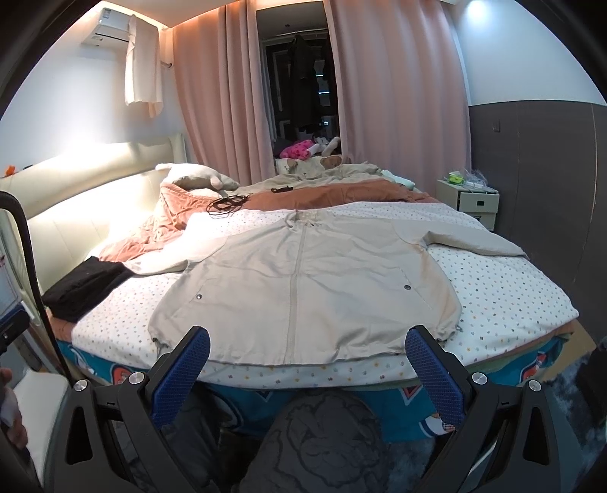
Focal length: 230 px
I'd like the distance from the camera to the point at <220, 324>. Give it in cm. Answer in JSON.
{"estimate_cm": 41.5}
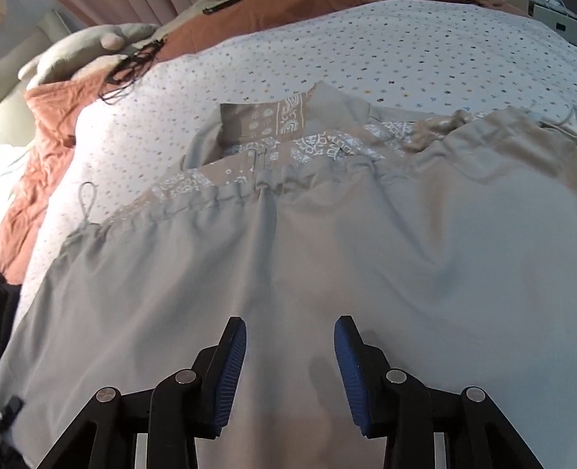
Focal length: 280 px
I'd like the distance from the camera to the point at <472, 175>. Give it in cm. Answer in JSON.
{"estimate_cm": 18.2}
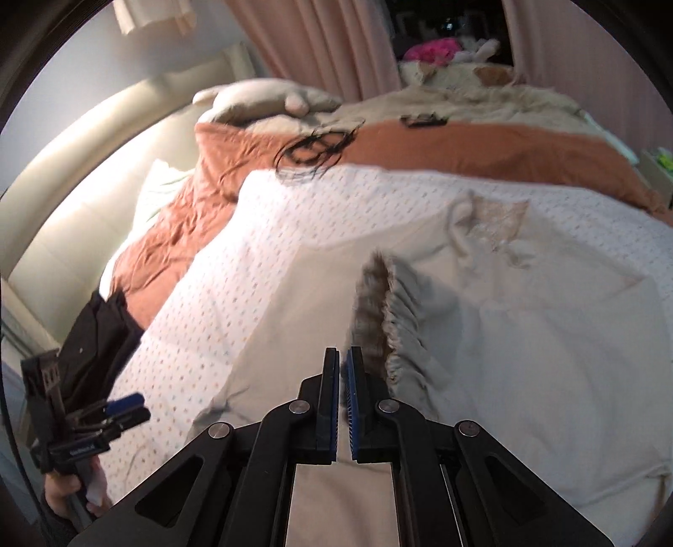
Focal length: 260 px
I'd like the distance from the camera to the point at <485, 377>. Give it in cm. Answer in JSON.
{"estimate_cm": 23.6}
